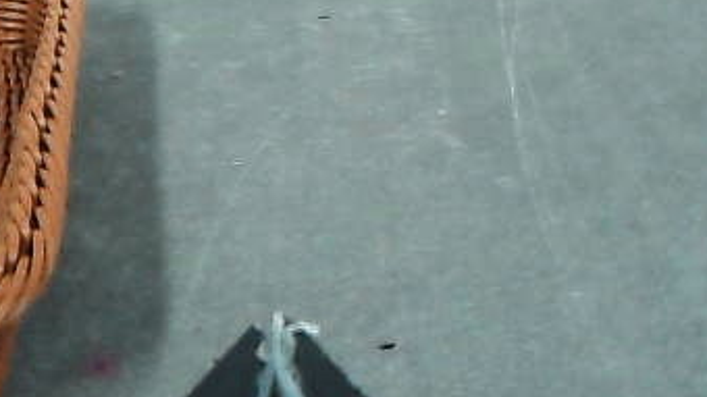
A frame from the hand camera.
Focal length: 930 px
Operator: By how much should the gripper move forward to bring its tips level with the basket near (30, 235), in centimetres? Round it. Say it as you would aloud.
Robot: eleven centimetres
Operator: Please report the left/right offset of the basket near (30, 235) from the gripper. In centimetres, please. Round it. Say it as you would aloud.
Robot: seven centimetres left
